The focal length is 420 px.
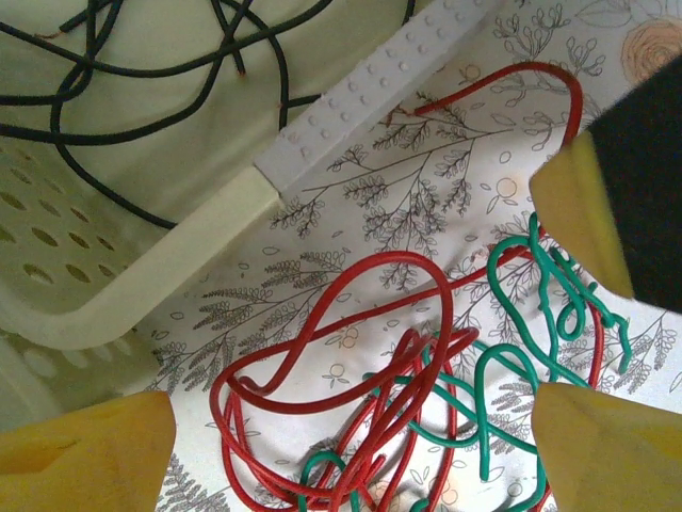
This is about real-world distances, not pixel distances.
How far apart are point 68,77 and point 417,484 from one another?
226 mm

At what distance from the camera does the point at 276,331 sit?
0.176 meters

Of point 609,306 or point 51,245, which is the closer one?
point 51,245

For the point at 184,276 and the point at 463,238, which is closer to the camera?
the point at 184,276

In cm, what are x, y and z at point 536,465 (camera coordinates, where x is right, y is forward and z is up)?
(8.2, 17.5, -8.9)

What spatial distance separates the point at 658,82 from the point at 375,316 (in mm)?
130

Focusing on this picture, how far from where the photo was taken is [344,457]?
0.172 meters

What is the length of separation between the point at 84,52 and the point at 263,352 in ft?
0.498

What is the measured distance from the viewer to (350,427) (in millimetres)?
173

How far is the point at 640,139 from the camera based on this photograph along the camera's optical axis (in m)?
0.069

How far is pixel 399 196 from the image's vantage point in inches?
7.16

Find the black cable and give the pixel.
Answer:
(160, 73)

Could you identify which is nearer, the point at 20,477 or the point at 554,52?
the point at 20,477

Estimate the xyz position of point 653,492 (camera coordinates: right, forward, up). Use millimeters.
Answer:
(43, 58, -33)

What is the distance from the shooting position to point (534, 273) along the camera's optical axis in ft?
0.595

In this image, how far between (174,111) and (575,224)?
0.162 m

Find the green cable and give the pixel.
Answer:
(481, 416)

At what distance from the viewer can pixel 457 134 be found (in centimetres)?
18.5

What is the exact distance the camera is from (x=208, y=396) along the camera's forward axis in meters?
0.173
